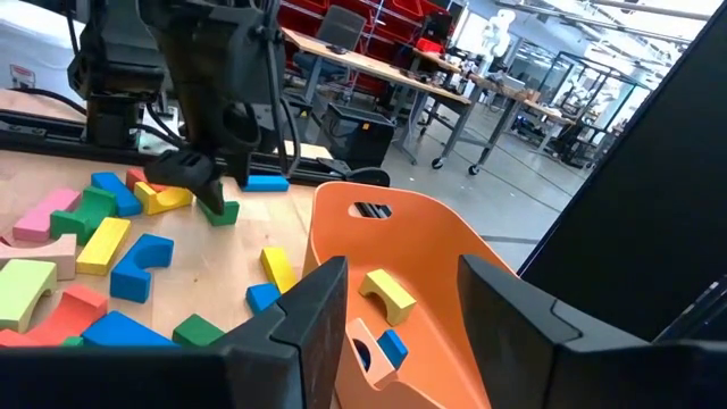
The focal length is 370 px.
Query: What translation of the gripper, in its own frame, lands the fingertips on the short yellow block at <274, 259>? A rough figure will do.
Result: Left 5 in, down 6 in, forward 11 in.
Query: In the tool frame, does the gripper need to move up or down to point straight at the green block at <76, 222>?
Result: Down.
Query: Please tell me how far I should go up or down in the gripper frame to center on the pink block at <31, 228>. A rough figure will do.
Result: Down 3 in.
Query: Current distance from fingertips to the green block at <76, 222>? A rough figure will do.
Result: Approximately 14 in.
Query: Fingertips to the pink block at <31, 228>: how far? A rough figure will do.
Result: Approximately 15 in.
